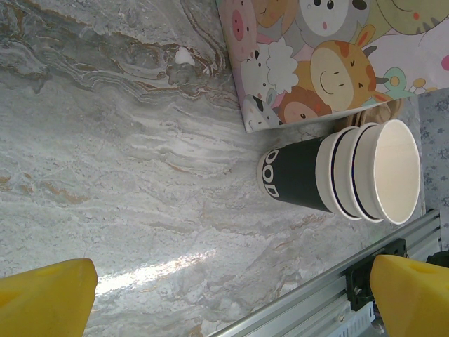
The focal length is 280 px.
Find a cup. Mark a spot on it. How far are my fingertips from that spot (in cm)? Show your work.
Where the fingertips would meet: at (231, 272), depth ≈ 9.3 cm
Cup: at (387, 166), depth ≈ 24.2 cm
Ahead = object depth - fingertip depth = 24.2 - 9.3 = 14.9 cm
Right of the fingertips ≈ 14.0 cm
Down from the fingertips ≈ -3.7 cm
Total distance = sqrt(ahead^2 + right^2 + down^2) = sqrt(14.9^2 + 14.0^2 + (-3.7)^2) = 20.8 cm
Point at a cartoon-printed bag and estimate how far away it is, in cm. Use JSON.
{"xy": [311, 60], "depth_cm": 21.2}
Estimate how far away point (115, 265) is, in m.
0.235
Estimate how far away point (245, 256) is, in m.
0.318
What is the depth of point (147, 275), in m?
0.251
